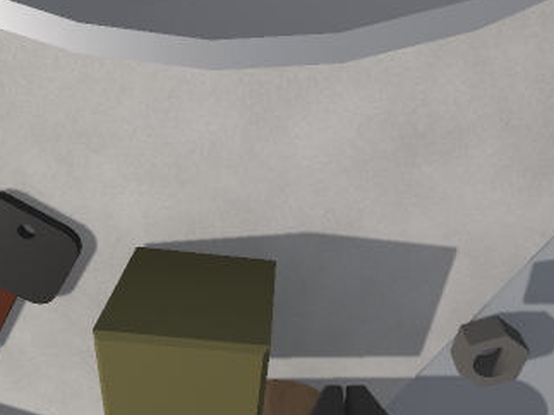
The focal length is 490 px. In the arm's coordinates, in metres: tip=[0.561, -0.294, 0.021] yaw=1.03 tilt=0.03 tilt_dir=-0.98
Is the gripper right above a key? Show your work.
Key: pixel (12, 261)
Spot straight below the gripper: (331, 293)
Gap right in the picture ≈ -0.077 m
Gap up in the picture ≈ 0.011 m
Picture right, in the arm's axes = (cos(yaw), sin(yaw)) = (cos(1.03), sin(1.03)) = (0.515, 0.857)
Picture up, in the arm's axes = (-sin(yaw), cos(yaw)) = (-0.857, 0.515)
Move = gap right * picture right + gap up * picture up = -0.077 * (0.515, 0.857) + 0.011 * (-0.857, 0.515) = (-0.049, -0.060) m
New position = tip + move = (0.561, -0.294) + (-0.049, -0.060) = (0.512, -0.354) m
Distance to move = sqrt((-0.049)^2 + (-0.060)^2) = 0.077 m
Lined up (within 0.02 m)? 0.077 >= 0.02, so no
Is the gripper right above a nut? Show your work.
Nut: pixel (494, 360)
Spot straight below the gripper: (331, 293)
Gap right in the picture ≈ 0.045 m
Gap up in the picture ≈ -0.020 m
Picture right, in the arm's axes = (cos(yaw), sin(yaw)) = (cos(1.03), sin(1.03)) = (0.515, 0.857)
Picture up, in the arm's axes = (-sin(yaw), cos(yaw)) = (-0.857, 0.515)
Move = gap right * picture right + gap up * picture up = 0.045 * (0.515, 0.857) + (-0.020) * (-0.857, 0.515) = (0.040, 0.028) m
New position = tip + move = (0.561, -0.294) + (0.040, 0.028) = (0.601, -0.266) m
Distance to move = sqrt(0.040^2 + 0.028^2) = 0.049 m
Lined up (within 0.02 m)? 0.049 >= 0.02, so no
